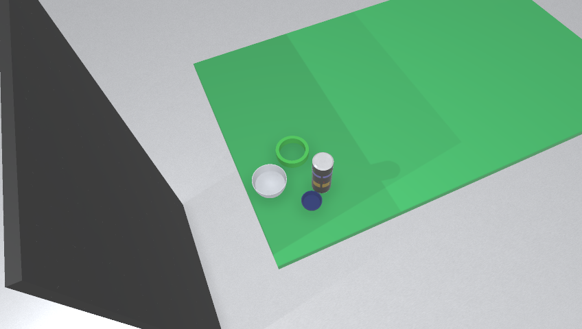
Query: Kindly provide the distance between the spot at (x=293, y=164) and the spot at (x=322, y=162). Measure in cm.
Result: 15.1
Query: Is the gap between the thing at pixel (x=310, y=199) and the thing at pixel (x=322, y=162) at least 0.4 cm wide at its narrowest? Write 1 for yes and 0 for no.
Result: 1
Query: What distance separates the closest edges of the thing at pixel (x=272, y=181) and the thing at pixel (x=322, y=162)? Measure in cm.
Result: 6.7
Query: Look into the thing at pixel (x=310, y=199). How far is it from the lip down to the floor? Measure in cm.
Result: 1.5
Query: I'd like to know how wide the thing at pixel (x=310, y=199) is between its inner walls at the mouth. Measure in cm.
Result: 5.3
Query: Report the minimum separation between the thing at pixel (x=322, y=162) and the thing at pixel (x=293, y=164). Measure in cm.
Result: 5.8
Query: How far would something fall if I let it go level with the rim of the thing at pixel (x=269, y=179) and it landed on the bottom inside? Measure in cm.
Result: 2.8
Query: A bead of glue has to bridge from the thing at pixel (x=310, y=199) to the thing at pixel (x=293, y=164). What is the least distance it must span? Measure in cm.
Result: 9.2
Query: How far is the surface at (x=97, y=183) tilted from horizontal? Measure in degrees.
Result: 90
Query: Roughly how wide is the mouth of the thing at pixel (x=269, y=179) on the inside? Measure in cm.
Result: 9.2
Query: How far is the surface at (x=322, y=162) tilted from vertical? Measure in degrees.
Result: 90
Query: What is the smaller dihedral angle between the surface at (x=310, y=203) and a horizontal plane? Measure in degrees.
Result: 0
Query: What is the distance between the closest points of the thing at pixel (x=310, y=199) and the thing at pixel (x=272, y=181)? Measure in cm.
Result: 5.2
